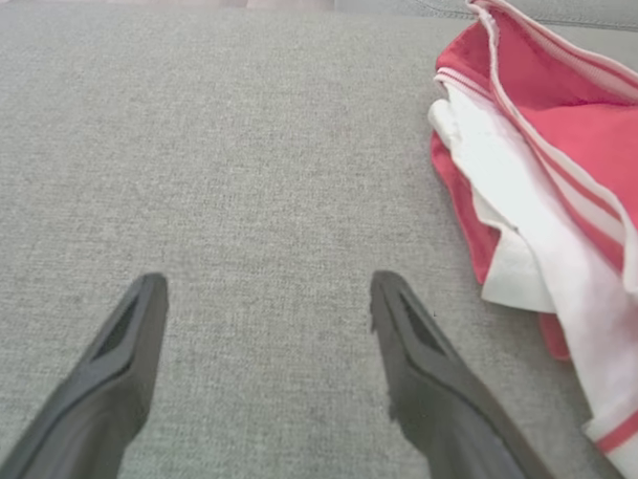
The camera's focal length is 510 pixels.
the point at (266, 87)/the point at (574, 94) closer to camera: the point at (574, 94)
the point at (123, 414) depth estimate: 0.08 m
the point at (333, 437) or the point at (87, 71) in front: the point at (333, 437)
